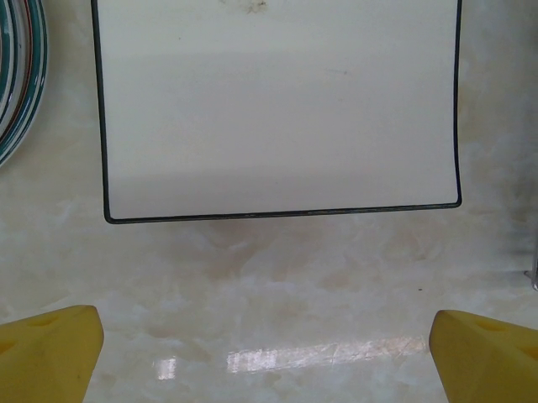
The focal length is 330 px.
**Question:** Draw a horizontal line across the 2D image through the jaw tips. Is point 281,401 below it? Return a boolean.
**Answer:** True

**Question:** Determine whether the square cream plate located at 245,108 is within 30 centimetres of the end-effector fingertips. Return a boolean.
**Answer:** True

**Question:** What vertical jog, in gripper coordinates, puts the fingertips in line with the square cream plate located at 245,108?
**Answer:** Up 3.7 centimetres

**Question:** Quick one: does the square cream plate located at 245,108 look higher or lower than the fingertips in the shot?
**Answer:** Higher

